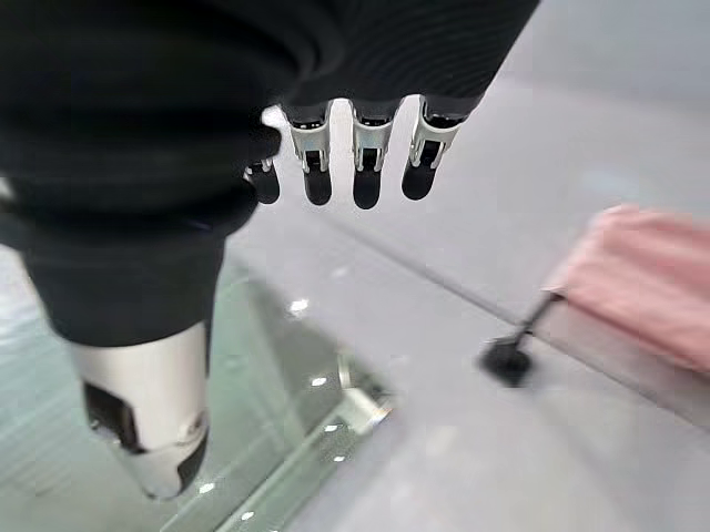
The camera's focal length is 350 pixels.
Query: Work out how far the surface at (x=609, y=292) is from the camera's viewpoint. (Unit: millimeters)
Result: ~518 mm
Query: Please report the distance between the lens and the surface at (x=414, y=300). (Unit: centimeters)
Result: ~61 cm
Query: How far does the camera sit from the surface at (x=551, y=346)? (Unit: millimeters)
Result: ~526 mm
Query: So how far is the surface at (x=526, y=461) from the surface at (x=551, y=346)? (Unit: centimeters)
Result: ~18 cm
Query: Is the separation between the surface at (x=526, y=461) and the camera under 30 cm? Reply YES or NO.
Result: NO
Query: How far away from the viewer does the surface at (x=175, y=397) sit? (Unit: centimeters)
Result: ~8 cm
